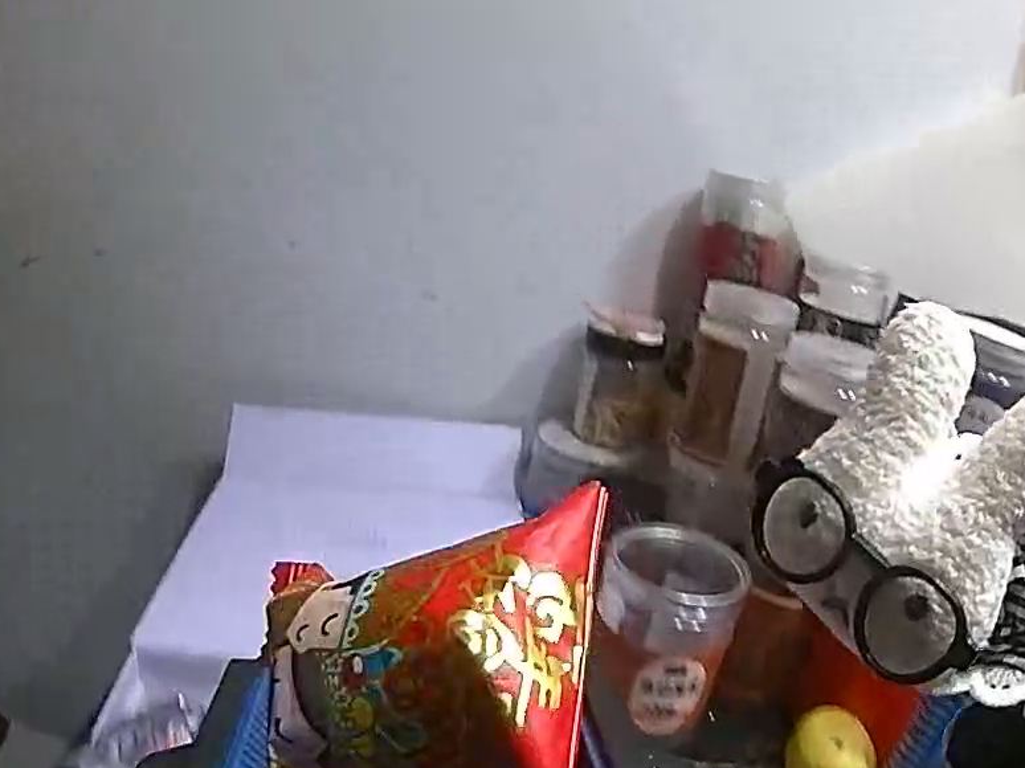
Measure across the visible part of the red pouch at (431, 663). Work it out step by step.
Real size ≈ 4.4 cm
Endpoints: (273, 670), (584, 658)
Size in pixels = √((584 − 273)² + (670 − 658)²) = 311 px
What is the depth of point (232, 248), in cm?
60.0
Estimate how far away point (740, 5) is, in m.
0.471
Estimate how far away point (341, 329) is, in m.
0.615
